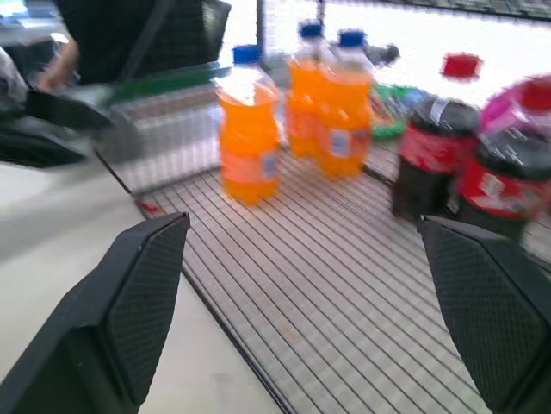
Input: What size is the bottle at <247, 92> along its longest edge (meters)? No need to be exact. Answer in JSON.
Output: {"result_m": 0.15}
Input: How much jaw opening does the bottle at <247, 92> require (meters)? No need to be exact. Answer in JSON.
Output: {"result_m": 0.05}
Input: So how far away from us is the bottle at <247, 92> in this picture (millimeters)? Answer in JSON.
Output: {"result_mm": 312}
